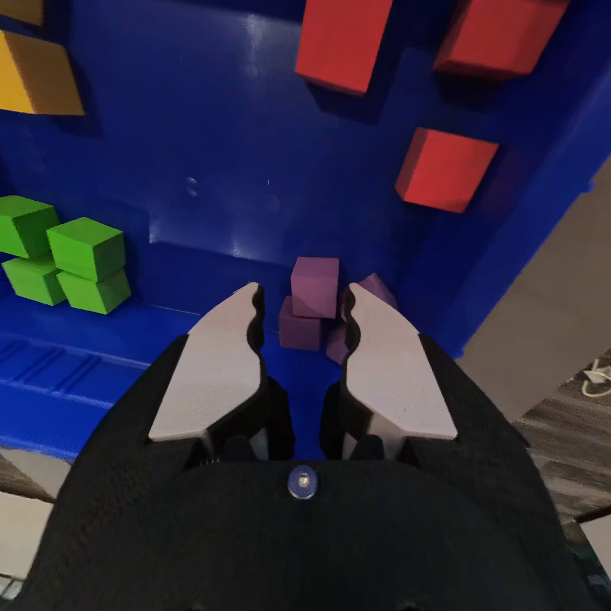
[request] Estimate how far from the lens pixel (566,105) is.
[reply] 0.071 meters.
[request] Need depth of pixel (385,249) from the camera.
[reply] 0.145 meters.
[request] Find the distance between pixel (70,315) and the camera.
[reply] 0.175 meters.
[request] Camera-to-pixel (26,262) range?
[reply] 0.163 meters.
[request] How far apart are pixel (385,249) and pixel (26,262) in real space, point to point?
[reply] 0.223 meters.
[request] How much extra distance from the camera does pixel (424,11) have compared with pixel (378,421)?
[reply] 0.027 meters.
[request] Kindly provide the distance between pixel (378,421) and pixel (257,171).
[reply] 0.126 meters.
